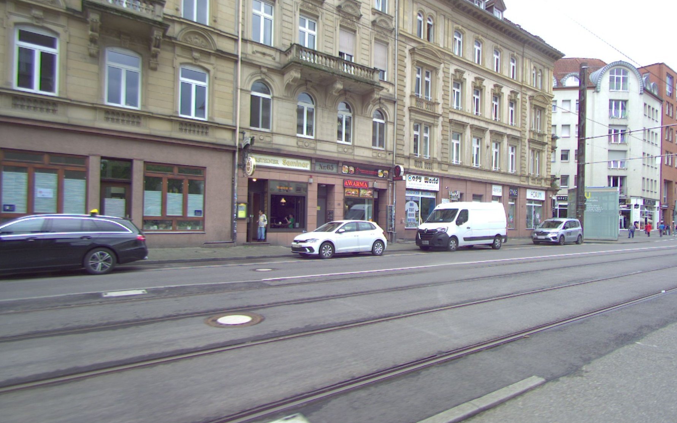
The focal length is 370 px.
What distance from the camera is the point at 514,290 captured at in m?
7.30

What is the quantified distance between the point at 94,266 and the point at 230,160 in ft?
27.1

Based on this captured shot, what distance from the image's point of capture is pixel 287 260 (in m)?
12.1

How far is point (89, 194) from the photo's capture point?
13817 mm

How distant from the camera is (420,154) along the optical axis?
23594mm

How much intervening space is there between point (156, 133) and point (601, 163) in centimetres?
4856

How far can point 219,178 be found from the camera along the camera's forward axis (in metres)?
16.5

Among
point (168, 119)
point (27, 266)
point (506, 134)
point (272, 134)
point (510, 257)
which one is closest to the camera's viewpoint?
point (27, 266)

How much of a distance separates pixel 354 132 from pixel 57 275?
15.0m

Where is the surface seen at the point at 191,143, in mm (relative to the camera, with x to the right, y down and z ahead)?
(-6125, -2704, 15788)

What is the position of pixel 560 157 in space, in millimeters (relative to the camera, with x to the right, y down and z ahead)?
(27226, -6300, 45043)

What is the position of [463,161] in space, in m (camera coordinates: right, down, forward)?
(8.81, -3.36, 26.12)

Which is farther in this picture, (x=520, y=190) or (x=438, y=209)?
(x=520, y=190)

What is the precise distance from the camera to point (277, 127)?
18078mm

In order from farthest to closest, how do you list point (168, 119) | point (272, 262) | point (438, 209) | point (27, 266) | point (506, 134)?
point (506, 134) → point (438, 209) → point (168, 119) → point (272, 262) → point (27, 266)

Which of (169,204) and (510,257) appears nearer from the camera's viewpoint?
(510,257)

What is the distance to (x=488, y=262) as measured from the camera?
466 inches

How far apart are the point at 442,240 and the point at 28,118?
1665 centimetres

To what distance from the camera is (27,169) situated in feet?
42.3

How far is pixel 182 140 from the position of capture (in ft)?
50.8

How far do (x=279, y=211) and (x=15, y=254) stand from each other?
1400 cm

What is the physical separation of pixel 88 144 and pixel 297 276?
34.2ft

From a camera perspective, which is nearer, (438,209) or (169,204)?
(169,204)
